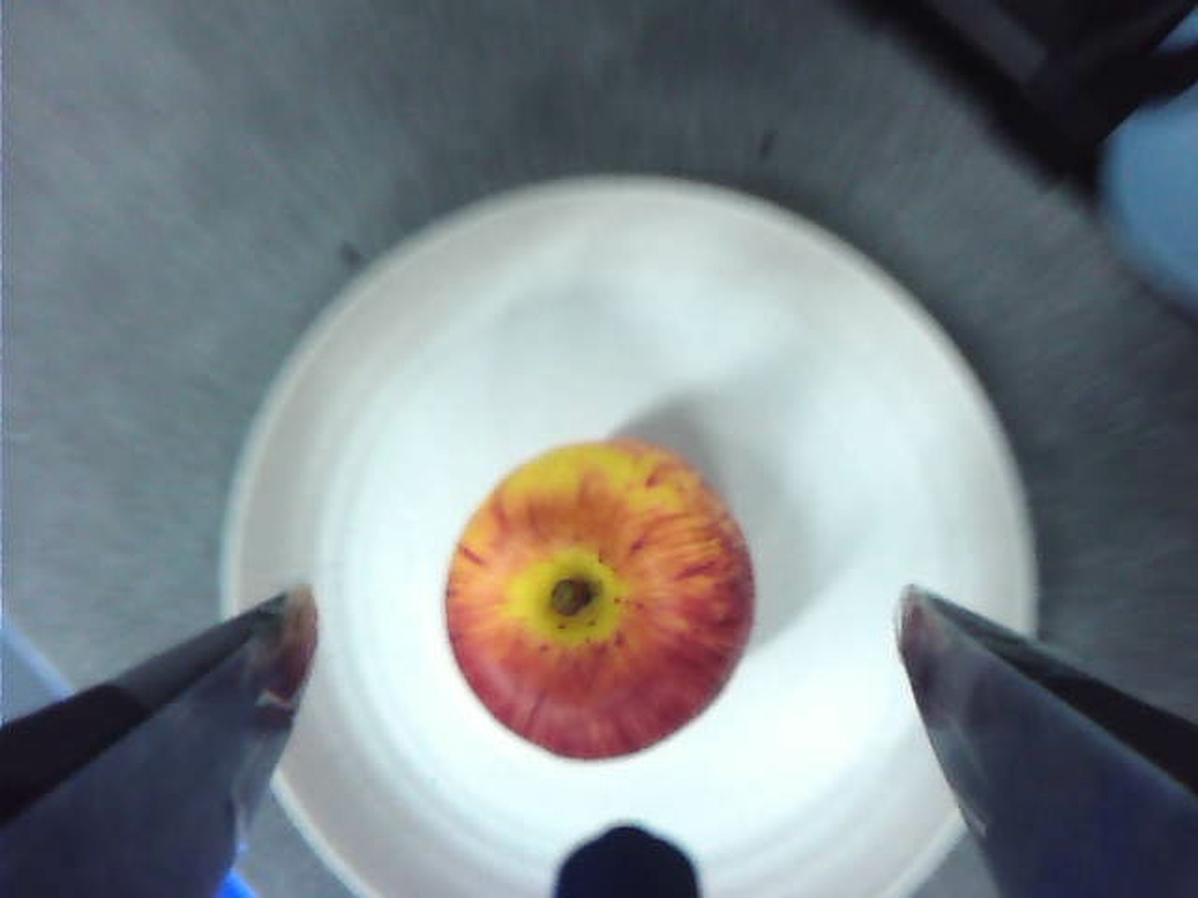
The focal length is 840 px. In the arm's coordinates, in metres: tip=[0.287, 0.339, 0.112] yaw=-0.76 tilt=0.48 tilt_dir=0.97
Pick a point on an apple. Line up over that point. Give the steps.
Apple: at (599, 597)
Spot straight below the gripper: (624, 595)
Offset right in the image ≈ -0.005 m
Offset up in the image ≈ -0.001 m
Image right, in the arm's axes = (cos(yaw), sin(yaw)) = (cos(-0.76), sin(-0.76)) = (0.725, -0.689)
Image up, in the arm's axes = (-sin(yaw), cos(yaw)) = (0.689, 0.725)
Move = offset right * image right + offset up * image up = -0.005 * (0.725, -0.689) + (-0.001) * (0.689, 0.725) = (-0.004, 0.003) m
Target = tip + move = (0.287, 0.339) + (-0.004, 0.003) = (0.283, 0.342) m
Distance to move = sqrt((-0.004)^2 + 0.003^2) = 0.005 m
Lined up before moving (within 0.02 m)? 0.005 < 0.02, so yes
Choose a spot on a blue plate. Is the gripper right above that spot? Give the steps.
Blue plate: at (1150, 186)
Spot straight below the gripper: (624, 595)
Offset right in the image ≈ 0.124 m
Offset up in the image ≈ 0.099 m
Image right, in the arm's axes = (cos(yaw), sin(yaw)) = (cos(-0.76), sin(-0.76)) = (0.725, -0.689)
Image up, in the arm's axes = (-sin(yaw), cos(yaw)) = (0.689, 0.725)
Move = offset right * image right + offset up * image up = 0.124 * (0.725, -0.689) + 0.099 * (0.689, 0.725) = (0.158, -0.014) m
Target = tip + move = (0.287, 0.339) + (0.158, -0.014) = (0.445, 0.325) m
Distance to move = sqrt(0.158^2 + (-0.014)^2) = 0.159 m
Lined up (within 0.02 m)? 0.159 >= 0.02, so no
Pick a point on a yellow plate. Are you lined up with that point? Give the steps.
Yellow plate: at (414, 375)
Spot straight below the gripper: (624, 595)
Offset right in the image ≈ -0.065 m
Offset up in the image ≈ 0.057 m
Image right, in the arm's axes = (cos(yaw), sin(yaw)) = (cos(-0.76), sin(-0.76)) = (0.725, -0.689)
Image up, in the arm's axes = (-sin(yaw), cos(yaw)) = (0.689, 0.725)
Move = offset right * image right + offset up * image up = -0.065 * (0.725, -0.689) + 0.057 * (0.689, 0.725) = (-0.008, 0.086) m
Target = tip + move = (0.287, 0.339) + (-0.008, 0.086) = (0.279, 0.425) m
Distance to move = sqrt((-0.008)^2 + 0.086^2) = 0.086 m
Lined up (within 0.02 m)? 0.086 >= 0.02, so no
